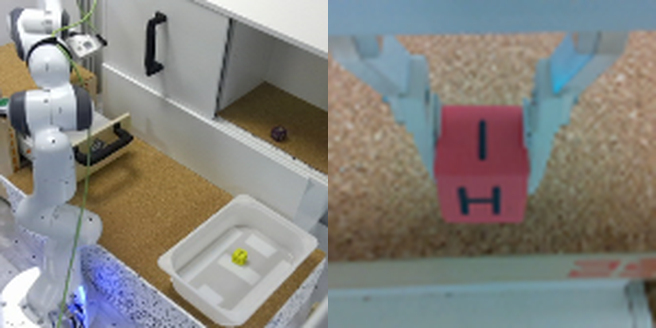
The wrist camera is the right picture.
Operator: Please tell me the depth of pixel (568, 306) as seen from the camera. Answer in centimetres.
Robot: 29.4
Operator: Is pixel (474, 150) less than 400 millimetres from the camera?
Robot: yes
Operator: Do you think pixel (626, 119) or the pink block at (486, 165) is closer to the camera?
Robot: pink block at (486, 165)
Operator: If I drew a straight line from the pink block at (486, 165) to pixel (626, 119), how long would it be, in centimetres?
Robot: 11.6
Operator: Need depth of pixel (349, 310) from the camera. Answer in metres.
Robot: 0.291
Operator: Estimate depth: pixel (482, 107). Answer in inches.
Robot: 6.8
